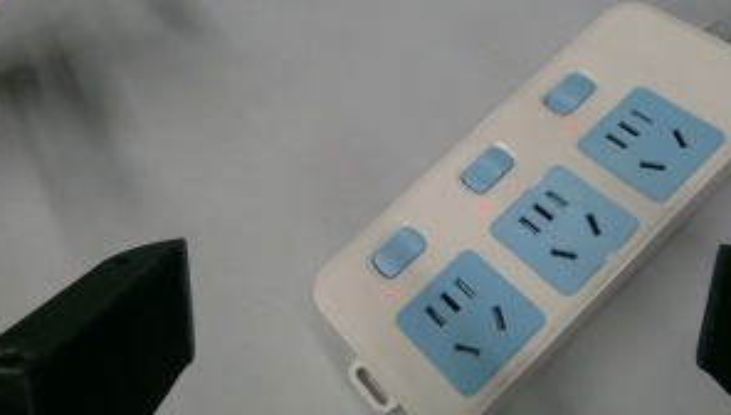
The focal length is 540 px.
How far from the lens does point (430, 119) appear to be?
237mm

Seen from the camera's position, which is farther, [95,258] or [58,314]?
[95,258]

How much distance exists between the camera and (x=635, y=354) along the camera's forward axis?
17.1cm

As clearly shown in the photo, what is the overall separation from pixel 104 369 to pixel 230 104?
222mm

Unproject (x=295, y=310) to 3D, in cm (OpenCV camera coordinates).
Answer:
(-2.8, 4.1, 21.4)

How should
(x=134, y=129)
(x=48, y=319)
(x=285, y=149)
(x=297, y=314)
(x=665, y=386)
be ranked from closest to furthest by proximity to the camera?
(x=48, y=319) < (x=665, y=386) < (x=297, y=314) < (x=285, y=149) < (x=134, y=129)

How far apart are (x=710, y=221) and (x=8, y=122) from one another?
362 millimetres

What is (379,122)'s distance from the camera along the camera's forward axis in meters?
0.245

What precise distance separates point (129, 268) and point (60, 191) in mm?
235

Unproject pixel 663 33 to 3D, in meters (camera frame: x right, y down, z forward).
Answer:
(0.109, -0.064, 0.191)

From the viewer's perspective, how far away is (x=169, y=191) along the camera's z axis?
0.262 m

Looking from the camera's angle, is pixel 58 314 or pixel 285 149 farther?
pixel 285 149

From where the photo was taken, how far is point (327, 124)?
253mm

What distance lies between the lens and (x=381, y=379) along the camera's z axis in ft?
0.533

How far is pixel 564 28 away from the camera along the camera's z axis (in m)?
0.240

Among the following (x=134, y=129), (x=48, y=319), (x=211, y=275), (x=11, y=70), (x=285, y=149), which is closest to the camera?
(x=48, y=319)

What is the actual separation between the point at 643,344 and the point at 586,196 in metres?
0.053

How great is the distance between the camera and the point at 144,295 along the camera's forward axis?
0.081 meters

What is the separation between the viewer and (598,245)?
16.2 cm

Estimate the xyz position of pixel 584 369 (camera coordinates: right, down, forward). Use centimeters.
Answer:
(7.3, 5.4, 17.4)

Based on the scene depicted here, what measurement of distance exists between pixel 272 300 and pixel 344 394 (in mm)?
49

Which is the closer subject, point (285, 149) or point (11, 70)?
point (285, 149)

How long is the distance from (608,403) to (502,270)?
0.182ft
